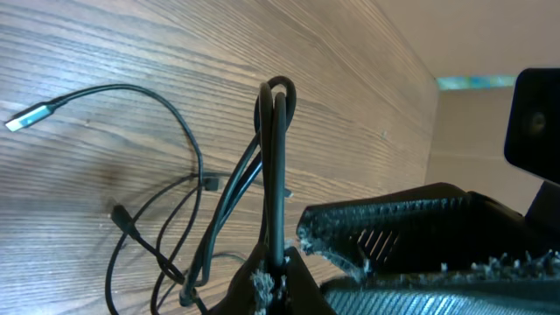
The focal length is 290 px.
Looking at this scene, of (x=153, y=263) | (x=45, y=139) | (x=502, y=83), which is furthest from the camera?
(x=502, y=83)

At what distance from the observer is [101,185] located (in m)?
0.265

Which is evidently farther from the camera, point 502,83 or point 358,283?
point 502,83

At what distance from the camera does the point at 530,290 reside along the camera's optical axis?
74mm

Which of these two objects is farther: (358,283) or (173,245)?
(173,245)

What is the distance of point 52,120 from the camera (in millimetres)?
234

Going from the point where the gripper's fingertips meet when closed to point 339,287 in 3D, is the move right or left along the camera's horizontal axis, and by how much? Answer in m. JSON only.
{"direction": "right", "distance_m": 0.017}

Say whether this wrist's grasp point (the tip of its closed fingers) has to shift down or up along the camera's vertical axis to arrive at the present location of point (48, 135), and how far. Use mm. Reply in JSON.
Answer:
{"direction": "up", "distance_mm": 53}

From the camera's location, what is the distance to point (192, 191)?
0.333 metres

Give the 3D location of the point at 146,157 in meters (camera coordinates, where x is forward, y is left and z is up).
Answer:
(0.292, 0.139, 0.000)

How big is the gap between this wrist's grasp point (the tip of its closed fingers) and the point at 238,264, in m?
0.328

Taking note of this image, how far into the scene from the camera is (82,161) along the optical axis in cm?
25.2

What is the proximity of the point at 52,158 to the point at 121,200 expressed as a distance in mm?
68

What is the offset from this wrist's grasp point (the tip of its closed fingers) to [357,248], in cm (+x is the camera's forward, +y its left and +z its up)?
(3.2, -3.5, -0.7)

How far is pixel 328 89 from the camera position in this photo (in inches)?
19.74

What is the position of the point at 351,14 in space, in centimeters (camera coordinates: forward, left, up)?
(52.9, -13.2, 26.8)

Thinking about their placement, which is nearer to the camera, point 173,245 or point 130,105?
point 130,105

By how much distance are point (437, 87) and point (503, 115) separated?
201mm

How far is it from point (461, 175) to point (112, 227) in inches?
36.56

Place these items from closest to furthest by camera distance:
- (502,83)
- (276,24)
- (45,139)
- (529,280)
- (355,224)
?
(529,280)
(355,224)
(45,139)
(276,24)
(502,83)

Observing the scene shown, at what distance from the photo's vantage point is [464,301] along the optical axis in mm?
74

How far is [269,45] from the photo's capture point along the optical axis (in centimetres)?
39.6

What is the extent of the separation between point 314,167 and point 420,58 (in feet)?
1.731

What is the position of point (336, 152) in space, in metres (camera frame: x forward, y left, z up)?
(0.540, -0.105, 0.010)

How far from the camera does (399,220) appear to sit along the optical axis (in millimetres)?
126

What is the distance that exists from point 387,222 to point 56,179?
265 millimetres

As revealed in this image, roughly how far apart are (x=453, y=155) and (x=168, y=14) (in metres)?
0.900
